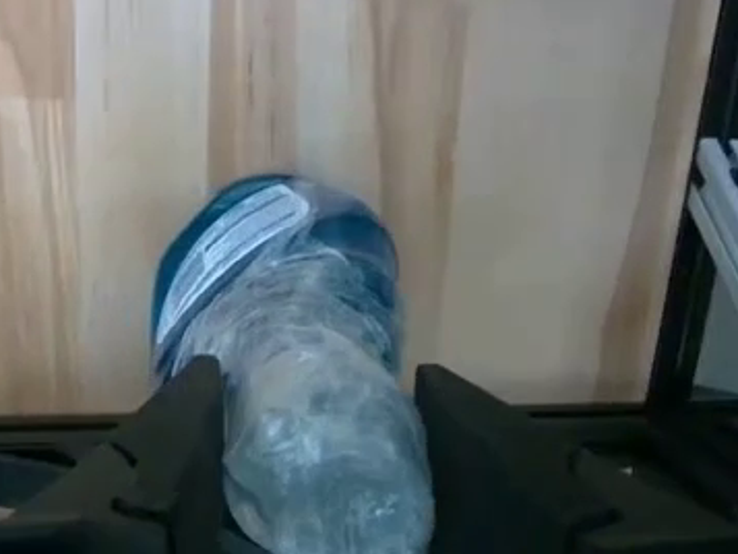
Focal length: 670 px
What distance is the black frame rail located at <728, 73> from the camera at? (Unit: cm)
Roughly 27.0 cm from the viewpoint.
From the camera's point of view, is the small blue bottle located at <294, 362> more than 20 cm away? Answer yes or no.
no
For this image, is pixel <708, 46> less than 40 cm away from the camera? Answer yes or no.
yes
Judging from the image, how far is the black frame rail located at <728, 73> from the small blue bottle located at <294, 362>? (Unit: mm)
Approximately 239 mm.
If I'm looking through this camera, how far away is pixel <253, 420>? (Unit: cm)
It's about 9.3 cm away.
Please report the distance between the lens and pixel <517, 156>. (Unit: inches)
Depth: 10.2 in.
